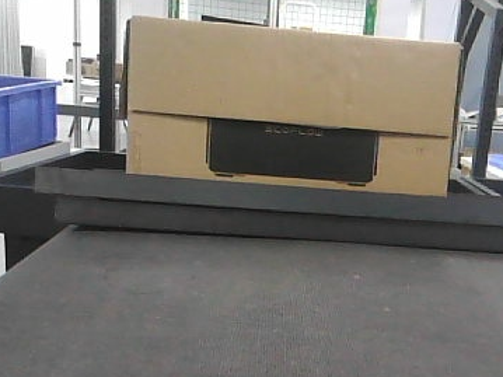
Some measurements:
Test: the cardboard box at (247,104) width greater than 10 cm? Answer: yes
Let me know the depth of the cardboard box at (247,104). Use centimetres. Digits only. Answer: 93.0
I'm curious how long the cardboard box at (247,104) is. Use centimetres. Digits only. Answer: 44.0
